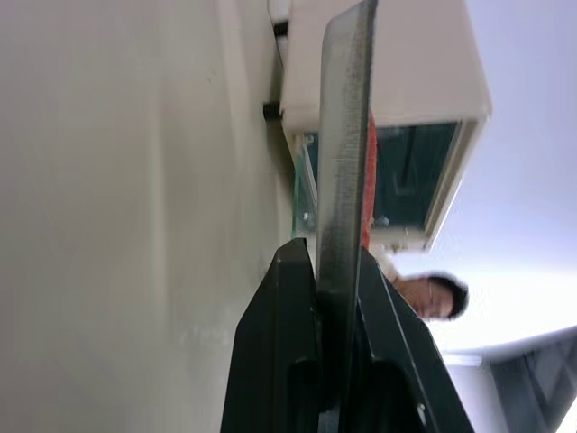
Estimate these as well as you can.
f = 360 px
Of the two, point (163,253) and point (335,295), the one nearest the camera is point (335,295).
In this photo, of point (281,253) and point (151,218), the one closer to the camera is point (281,253).
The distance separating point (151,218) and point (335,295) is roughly 96mm.
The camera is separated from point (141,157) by 130mm.
